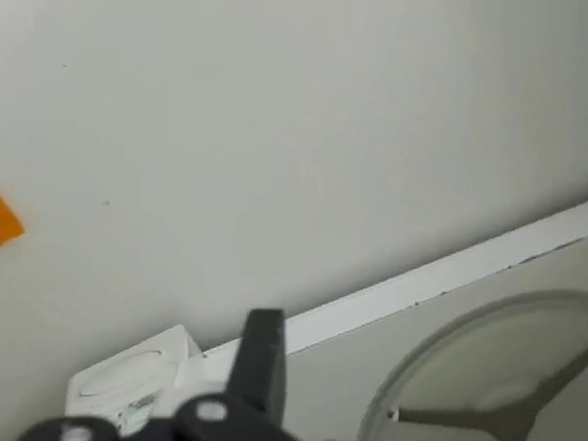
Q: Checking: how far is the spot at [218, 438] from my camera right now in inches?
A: 4.3 inches
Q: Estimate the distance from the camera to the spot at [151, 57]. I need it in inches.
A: 19.4 inches
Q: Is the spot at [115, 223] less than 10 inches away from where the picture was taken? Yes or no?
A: No
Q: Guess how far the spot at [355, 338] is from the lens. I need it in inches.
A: 22.7 inches
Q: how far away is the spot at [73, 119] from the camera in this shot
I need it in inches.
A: 19.9 inches
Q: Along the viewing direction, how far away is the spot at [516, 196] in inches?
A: 23.4 inches
